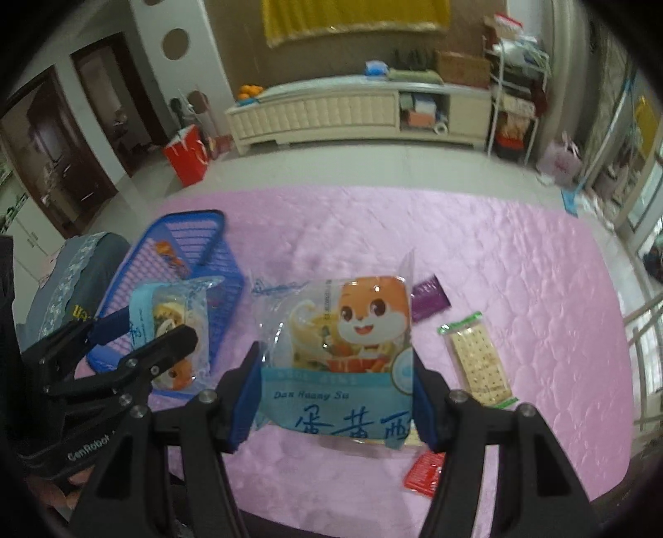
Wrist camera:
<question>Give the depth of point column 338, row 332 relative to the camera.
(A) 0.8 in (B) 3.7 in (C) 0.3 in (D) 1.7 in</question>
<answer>B</answer>
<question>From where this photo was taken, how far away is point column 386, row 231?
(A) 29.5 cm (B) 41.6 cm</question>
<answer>B</answer>
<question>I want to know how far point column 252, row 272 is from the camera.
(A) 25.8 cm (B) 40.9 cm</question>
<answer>B</answer>
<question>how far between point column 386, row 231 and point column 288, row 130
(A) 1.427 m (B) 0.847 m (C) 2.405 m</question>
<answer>A</answer>
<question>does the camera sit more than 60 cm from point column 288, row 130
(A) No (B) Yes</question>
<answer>B</answer>
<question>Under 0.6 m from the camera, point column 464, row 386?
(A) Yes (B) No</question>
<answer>A</answer>
